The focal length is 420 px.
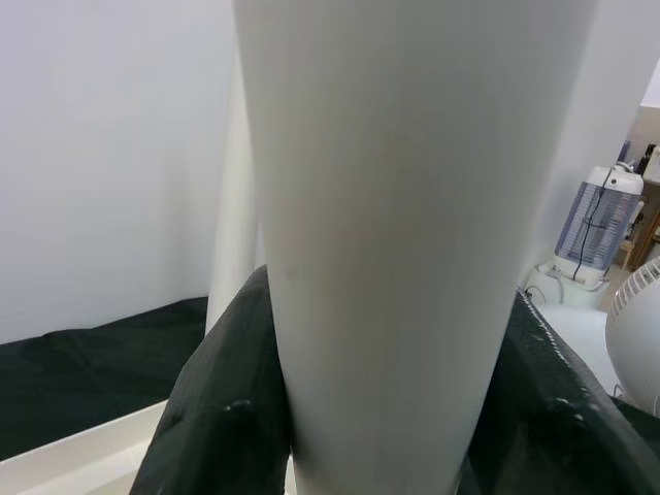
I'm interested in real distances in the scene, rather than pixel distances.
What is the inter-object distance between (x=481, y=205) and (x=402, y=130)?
16 mm

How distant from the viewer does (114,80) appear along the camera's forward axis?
46.6 cm

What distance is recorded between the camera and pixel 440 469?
6.3cm

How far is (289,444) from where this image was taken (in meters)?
0.065

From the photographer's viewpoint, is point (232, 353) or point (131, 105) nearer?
point (232, 353)

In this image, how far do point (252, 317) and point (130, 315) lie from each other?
0.578 metres

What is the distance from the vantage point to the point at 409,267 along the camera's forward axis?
5.9 centimetres

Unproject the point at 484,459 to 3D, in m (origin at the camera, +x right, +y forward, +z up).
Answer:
(0.023, 0.063, -0.032)

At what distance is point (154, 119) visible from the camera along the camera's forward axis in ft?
1.658

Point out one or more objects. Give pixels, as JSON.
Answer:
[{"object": "small appliance", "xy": [598, 217]}, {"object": "fan", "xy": [633, 329]}]

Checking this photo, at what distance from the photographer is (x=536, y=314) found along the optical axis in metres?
0.069

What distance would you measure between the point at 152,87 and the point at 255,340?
517 millimetres

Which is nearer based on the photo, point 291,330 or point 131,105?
point 291,330

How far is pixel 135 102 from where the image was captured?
1.594 feet

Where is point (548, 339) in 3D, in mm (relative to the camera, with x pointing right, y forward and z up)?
(32, 63, -14)

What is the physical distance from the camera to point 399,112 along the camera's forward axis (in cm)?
5.2
